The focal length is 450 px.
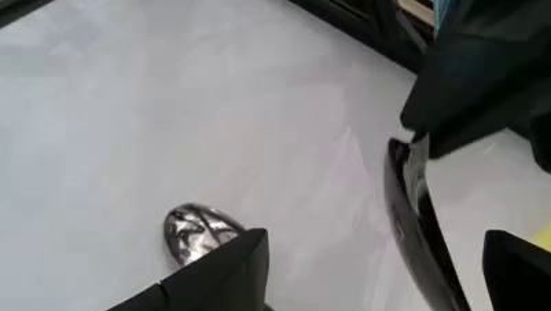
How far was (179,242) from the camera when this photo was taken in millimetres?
245

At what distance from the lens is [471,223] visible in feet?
1.067

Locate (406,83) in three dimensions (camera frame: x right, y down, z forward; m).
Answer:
(0.123, -0.068, 0.408)

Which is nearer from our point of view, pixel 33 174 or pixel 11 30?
pixel 33 174

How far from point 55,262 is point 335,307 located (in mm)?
148

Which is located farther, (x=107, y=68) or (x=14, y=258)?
(x=107, y=68)

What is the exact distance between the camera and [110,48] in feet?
1.065

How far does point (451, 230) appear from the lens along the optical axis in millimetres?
314

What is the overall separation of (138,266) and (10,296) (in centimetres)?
5.5

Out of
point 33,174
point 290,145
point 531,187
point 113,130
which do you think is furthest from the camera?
point 531,187

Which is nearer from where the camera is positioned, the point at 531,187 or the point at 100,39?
the point at 100,39

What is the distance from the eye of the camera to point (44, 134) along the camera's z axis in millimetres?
270

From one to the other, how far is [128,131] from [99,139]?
17 millimetres

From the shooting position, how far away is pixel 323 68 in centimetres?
38.5

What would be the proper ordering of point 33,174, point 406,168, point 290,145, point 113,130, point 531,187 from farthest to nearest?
point 531,187, point 290,145, point 113,130, point 33,174, point 406,168

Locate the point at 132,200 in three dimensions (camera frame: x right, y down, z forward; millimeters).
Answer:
(-78, 25, 260)

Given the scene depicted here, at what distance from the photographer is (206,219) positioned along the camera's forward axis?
258 mm

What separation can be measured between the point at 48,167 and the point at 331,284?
0.560 ft

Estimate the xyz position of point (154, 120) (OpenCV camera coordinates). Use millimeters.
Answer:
(-76, -22, 299)

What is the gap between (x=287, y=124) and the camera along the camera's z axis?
331 mm

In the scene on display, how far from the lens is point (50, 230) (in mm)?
238

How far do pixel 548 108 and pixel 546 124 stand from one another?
2.68 inches

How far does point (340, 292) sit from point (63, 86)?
0.211 metres
